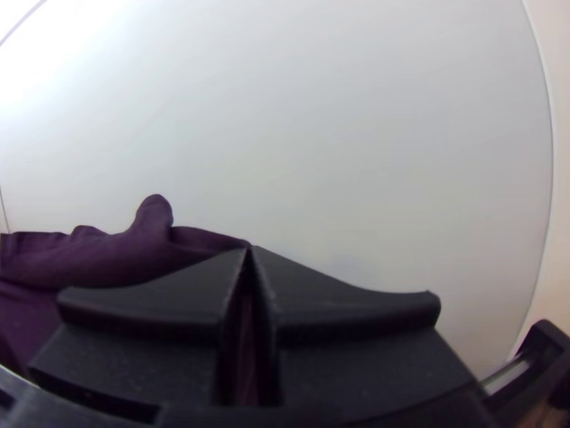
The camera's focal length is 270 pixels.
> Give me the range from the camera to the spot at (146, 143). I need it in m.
The depth is 0.378 meters.
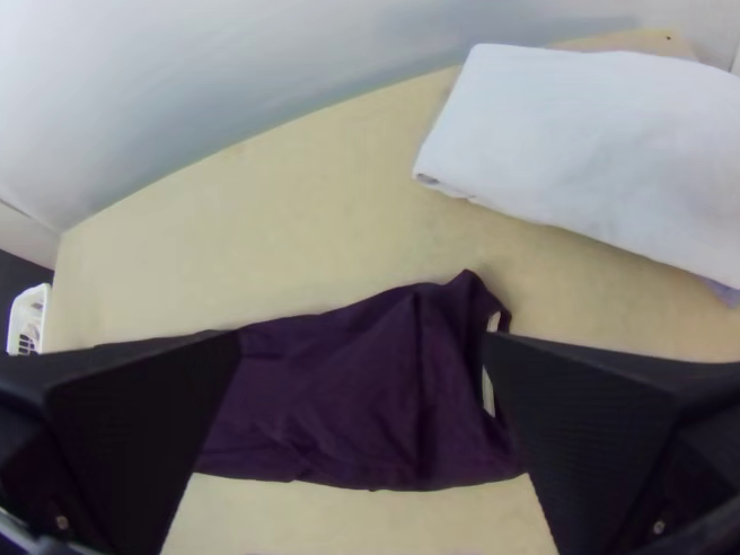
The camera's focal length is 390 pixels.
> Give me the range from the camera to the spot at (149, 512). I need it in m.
The depth is 0.061 meters.
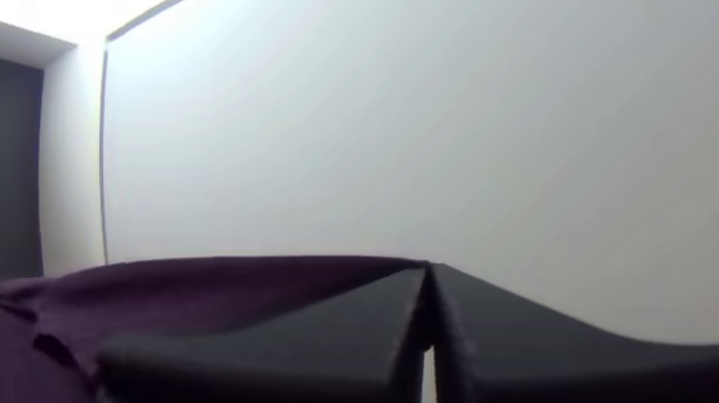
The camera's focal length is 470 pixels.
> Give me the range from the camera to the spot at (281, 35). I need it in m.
The depth is 0.927 meters.
